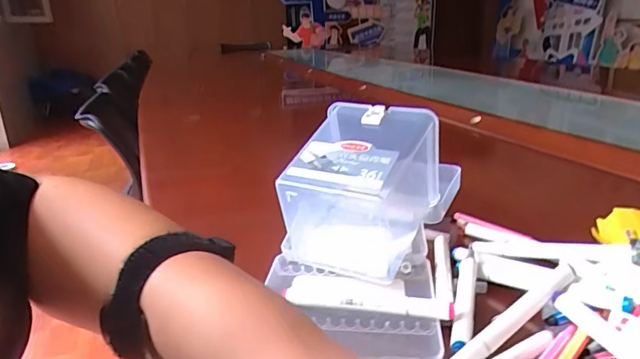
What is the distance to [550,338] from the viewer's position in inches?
14.14

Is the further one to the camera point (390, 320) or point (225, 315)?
point (390, 320)

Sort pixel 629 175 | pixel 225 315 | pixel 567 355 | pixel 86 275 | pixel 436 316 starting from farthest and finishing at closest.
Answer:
pixel 629 175 → pixel 436 316 → pixel 567 355 → pixel 86 275 → pixel 225 315

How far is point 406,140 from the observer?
0.481m

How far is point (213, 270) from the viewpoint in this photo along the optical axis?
230 millimetres

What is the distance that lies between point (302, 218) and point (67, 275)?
0.295 meters

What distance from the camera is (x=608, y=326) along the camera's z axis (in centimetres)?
34.8

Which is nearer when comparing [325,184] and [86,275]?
[86,275]

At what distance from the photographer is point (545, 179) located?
2.613ft

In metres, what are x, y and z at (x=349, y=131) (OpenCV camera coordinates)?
(0.031, -0.049, 0.488)

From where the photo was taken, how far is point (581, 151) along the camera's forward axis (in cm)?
78.3

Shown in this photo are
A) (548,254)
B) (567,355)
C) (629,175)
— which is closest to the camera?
(567,355)

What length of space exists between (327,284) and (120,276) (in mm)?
274

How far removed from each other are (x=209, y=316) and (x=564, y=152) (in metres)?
0.748

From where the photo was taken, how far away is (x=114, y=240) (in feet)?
0.834

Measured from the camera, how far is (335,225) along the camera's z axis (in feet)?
1.830

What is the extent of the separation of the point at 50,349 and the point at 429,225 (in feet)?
4.399

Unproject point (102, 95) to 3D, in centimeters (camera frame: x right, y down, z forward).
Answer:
(-65.7, -25.3, 143.3)

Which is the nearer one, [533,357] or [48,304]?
[48,304]

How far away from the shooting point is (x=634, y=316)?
1.122 ft

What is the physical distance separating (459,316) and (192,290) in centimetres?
24.3

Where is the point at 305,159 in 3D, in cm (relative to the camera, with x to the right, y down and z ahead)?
(-1.4, -1.9, 44.3)

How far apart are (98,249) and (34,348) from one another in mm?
1438
